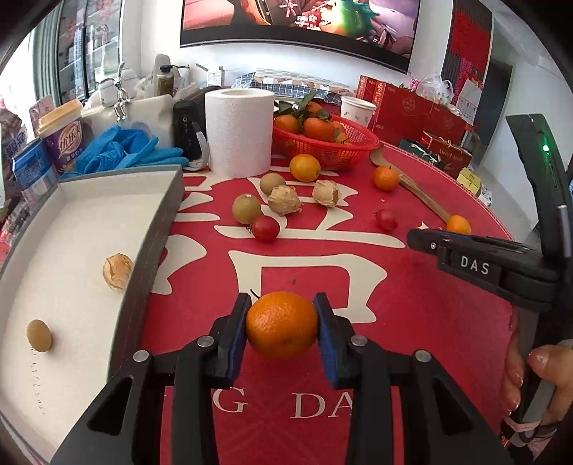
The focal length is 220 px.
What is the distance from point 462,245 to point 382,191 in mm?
194

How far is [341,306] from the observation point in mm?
155

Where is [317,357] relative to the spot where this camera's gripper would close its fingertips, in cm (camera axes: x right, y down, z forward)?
(2.4, 3.9, -0.3)

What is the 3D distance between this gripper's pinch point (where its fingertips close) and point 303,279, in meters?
0.041

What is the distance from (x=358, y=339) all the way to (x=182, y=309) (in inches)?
4.64

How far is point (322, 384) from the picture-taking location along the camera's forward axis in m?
0.115

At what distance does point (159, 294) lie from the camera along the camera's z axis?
0.143 metres

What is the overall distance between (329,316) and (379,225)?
0.159 m

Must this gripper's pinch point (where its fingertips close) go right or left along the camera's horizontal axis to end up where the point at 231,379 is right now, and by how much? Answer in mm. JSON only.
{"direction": "left", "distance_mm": 18}

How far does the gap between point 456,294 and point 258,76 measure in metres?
1.608

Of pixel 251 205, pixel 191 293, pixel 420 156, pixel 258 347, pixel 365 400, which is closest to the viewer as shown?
pixel 365 400

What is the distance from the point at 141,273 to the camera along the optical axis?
0.126 meters

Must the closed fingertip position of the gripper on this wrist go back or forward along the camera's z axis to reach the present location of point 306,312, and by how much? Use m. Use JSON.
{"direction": "back", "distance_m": 0.032}

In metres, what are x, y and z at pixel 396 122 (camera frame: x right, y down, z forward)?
(0.762, -0.803, 1.147)

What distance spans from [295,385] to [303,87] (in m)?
1.601

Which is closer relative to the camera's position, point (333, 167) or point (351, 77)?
point (333, 167)

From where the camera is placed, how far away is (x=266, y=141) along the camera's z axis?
0.781 feet

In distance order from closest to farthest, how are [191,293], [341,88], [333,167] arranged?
[191,293], [333,167], [341,88]

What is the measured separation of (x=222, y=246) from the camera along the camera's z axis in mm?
180

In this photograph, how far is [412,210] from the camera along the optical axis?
0.252 metres

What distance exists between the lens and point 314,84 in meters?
1.216

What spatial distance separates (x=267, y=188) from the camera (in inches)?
8.65

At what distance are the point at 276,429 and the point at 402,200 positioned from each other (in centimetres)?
29.3

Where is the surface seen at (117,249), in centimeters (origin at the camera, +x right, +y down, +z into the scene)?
(-15.0, 0.5, 16.1)

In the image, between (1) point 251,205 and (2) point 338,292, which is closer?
(2) point 338,292

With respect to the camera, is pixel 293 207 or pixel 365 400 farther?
pixel 293 207

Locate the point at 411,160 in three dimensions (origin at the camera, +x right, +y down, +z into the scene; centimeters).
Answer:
(27.8, -17.8, 38.6)
